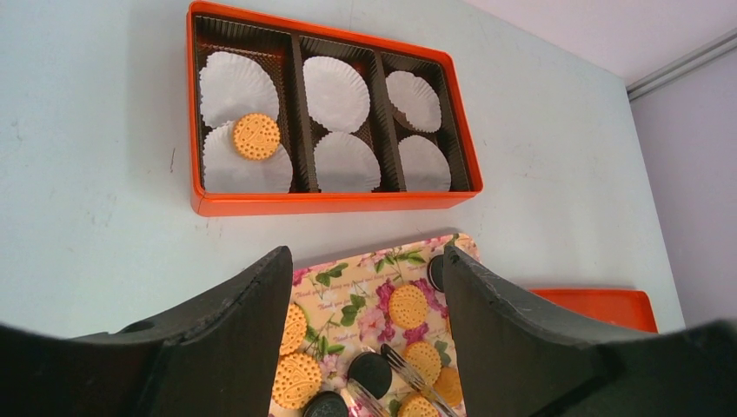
* **the golden cookie at pixel (256, 136) width, estimated:** 46 mm
* **estimated depth of the golden cookie at pixel (256, 136):** 377 mm
* **camera depth of the orange box at pixel (390, 52):** 469 mm
